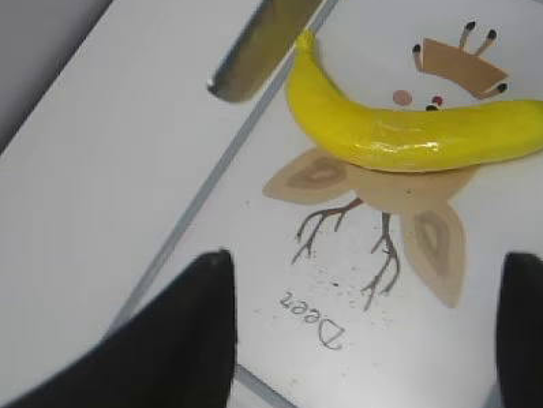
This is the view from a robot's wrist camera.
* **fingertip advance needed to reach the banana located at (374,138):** 27 cm.
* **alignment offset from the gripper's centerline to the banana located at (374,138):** Right: 1 cm; down: 7 cm.
